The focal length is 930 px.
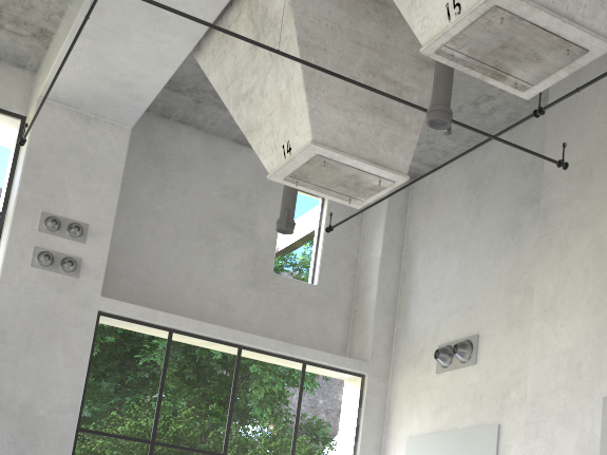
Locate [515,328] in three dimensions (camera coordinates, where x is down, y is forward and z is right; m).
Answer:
(1.40, 12.78, 2.97)

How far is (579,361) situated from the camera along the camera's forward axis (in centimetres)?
1075

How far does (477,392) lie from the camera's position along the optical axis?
13139mm

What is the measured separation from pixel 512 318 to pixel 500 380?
35.4 inches

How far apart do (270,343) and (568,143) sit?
5519 mm

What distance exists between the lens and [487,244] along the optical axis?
14053 millimetres

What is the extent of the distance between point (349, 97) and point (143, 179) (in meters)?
6.09

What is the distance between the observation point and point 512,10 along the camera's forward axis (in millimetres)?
7475

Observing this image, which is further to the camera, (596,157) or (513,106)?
(513,106)

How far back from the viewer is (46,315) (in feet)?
43.5

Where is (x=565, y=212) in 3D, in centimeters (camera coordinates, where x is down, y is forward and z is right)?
(-19, 1185, 334)

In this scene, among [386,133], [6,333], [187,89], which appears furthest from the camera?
[187,89]

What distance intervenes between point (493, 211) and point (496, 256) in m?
0.78

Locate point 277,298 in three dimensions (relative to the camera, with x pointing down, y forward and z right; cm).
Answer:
(121, 1586, -45)

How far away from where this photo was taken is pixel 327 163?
33.1 ft

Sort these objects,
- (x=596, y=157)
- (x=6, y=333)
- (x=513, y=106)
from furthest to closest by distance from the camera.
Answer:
(x=513, y=106) > (x=6, y=333) > (x=596, y=157)

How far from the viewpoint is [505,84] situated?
847 cm

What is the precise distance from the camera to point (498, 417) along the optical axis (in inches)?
493

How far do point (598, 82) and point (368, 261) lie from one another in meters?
5.65

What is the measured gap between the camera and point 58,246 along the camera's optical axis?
1363 centimetres

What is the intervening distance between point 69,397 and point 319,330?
4.71 metres

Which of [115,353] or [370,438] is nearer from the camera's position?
[370,438]
